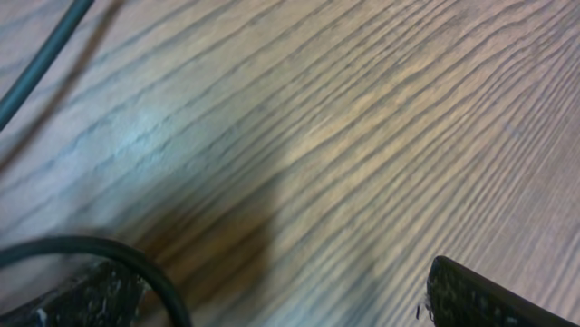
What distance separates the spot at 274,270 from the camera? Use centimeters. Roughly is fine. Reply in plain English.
In camera coordinates, the spot at 274,270 has a depth of 12 cm.
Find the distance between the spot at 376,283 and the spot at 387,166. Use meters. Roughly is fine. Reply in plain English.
The Euclidean distance from the spot at 376,283 to the spot at 387,166 measures 0.06 m.
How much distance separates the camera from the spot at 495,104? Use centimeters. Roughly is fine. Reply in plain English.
Measured from the camera, the spot at 495,104 is 18 cm away.
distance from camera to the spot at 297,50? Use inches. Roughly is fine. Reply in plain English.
The z-distance from the camera to the spot at 297,50 is 5 in.
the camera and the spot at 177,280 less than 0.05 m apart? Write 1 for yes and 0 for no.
0
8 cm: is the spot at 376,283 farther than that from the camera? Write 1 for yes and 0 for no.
1
